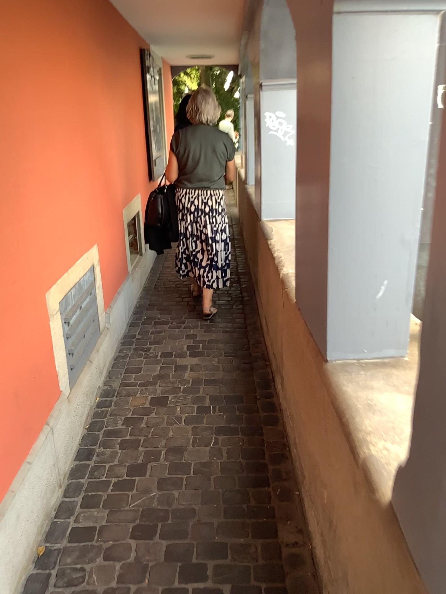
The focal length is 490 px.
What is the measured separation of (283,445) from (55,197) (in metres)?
1.50

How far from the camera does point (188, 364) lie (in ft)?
10.0

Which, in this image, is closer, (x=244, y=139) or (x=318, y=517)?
(x=318, y=517)

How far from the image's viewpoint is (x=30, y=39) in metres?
1.89

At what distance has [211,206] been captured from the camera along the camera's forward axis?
143 inches

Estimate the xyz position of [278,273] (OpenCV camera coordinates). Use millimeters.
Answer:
(366, -108, 3191)

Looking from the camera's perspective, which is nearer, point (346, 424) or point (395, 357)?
point (346, 424)

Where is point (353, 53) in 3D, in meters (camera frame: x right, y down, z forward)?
(0.32, -0.57, 1.20)

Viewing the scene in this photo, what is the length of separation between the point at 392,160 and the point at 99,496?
5.44 feet

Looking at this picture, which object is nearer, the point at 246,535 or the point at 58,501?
the point at 246,535

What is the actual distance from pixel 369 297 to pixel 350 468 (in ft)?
1.59

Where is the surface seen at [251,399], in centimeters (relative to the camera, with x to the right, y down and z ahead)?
(16, 59, 268)

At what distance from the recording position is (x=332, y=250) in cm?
132

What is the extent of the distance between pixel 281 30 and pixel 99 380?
7.31 feet

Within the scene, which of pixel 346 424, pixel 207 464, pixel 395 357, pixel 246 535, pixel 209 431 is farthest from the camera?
pixel 209 431

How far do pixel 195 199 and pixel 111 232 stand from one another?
26.6 inches

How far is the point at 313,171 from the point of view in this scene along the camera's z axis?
5.33 feet

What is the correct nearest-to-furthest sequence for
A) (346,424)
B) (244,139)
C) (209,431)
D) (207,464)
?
(346,424)
(207,464)
(209,431)
(244,139)

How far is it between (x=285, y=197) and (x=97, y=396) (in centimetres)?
175

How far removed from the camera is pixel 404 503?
2.76 ft

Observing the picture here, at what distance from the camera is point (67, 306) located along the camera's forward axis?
2262 mm

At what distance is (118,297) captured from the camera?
3.47m

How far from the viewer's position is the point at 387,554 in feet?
2.87
